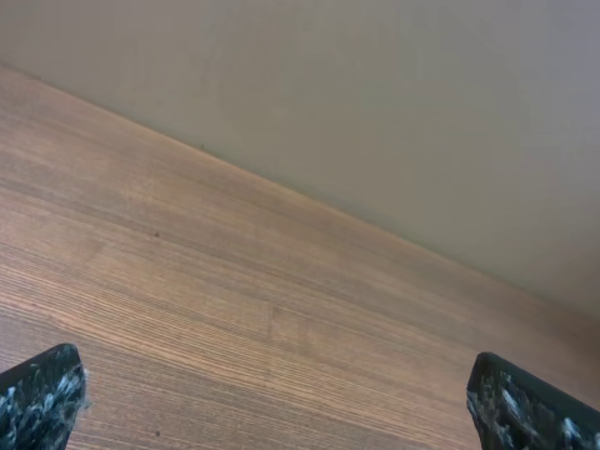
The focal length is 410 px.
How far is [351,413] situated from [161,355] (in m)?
0.159

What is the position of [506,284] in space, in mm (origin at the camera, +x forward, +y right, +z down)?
(750, 375, 108)

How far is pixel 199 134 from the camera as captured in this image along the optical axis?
23.77 inches

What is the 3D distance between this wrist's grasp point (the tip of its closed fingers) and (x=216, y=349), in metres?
0.237

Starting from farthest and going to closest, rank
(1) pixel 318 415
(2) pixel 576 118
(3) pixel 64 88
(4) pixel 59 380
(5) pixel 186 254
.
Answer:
(2) pixel 576 118 > (3) pixel 64 88 > (5) pixel 186 254 > (1) pixel 318 415 > (4) pixel 59 380

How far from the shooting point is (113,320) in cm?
29.1

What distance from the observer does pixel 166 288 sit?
34.5 centimetres

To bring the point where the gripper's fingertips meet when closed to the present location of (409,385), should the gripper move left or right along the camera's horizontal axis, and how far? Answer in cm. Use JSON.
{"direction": "right", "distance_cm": 11.0}

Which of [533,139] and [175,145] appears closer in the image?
[175,145]

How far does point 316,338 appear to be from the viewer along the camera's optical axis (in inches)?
15.08

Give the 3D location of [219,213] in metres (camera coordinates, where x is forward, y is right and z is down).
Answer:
(0.483, -0.097, -0.014)

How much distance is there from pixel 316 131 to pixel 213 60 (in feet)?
0.585

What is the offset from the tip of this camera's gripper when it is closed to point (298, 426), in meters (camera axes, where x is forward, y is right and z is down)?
(0.198, 0.004, 0.113)

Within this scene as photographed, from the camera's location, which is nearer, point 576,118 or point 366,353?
point 366,353

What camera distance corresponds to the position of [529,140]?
62.8cm

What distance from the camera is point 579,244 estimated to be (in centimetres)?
72.9

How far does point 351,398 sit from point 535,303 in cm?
54.9

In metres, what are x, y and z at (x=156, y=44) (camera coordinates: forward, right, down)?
(0.537, -0.193, -0.244)

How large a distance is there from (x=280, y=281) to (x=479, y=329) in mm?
302

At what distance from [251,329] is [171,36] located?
0.409m

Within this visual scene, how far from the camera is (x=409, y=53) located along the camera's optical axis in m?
0.557

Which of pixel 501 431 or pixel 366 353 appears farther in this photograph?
pixel 366 353

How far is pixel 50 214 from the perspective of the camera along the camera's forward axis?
34.9cm

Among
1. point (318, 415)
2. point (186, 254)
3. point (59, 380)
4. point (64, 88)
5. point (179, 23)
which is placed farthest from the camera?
point (64, 88)

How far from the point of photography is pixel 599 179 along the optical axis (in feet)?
2.184

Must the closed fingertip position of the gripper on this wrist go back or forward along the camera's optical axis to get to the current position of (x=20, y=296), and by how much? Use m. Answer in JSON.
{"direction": "forward", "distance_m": 0.175}

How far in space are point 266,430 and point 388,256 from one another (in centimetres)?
37.4
